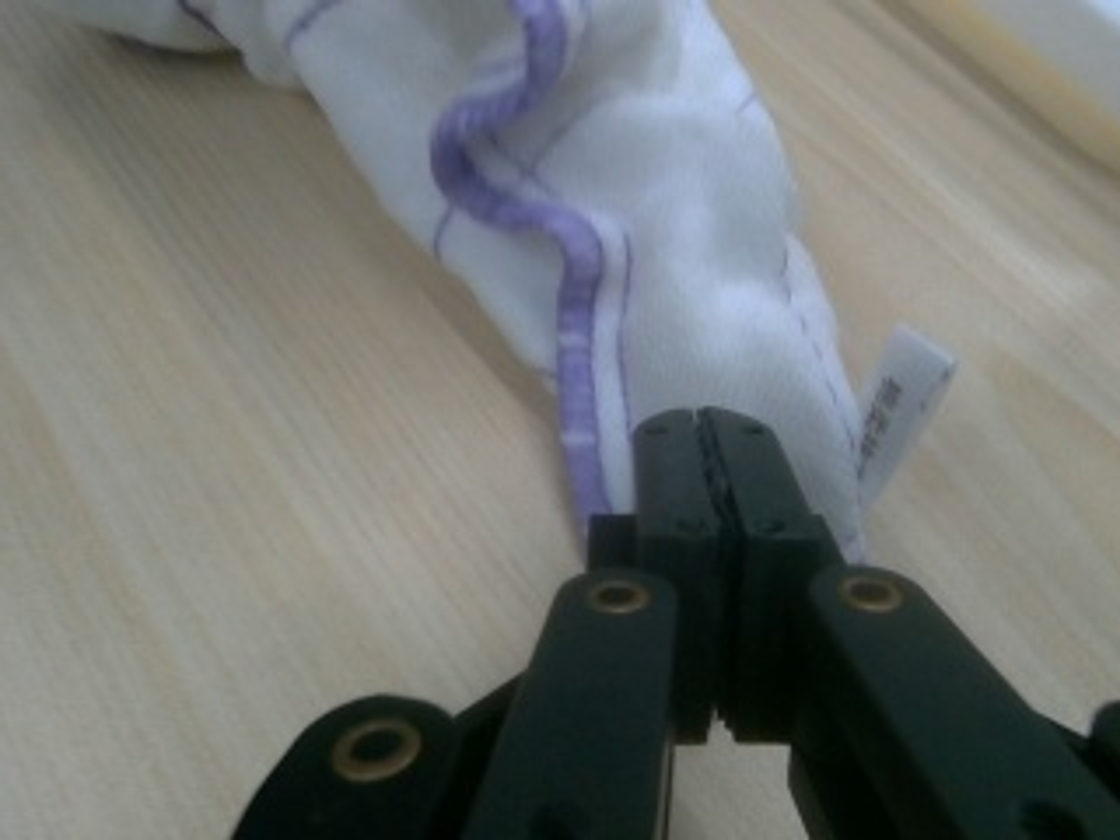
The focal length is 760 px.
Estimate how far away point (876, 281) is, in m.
0.152
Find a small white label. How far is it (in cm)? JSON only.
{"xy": [904, 411], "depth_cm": 9.5}
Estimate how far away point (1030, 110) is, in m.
0.175
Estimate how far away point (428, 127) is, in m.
0.126
